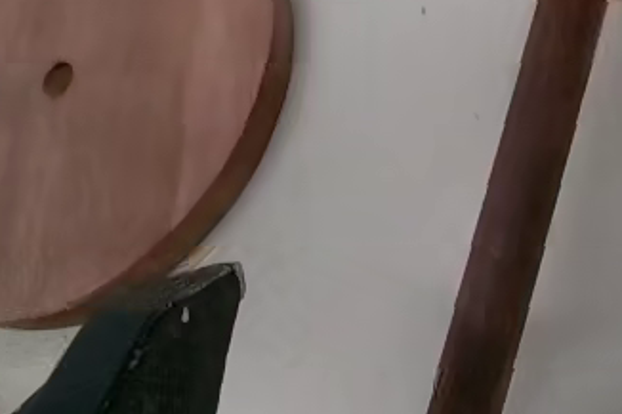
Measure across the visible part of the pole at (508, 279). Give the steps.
Actual size ≈ 1.1 cm
Edges: (466, 268), (532, 286)
Size in pixels = √((532 - 466)² + (286 - 268)²) = 68 px
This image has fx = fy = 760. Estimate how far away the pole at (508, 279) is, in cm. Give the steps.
Distance = focal length × actual size / size in pixels = 760 × 1.1 / 68 = 12.3 cm
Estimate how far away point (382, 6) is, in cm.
20.3
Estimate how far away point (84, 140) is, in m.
0.208
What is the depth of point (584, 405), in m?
0.132
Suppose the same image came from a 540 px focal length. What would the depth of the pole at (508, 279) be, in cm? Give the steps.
Distance = focal length × actual size / size in pixels = 540 × 1.1 / 68 = 8.7 cm
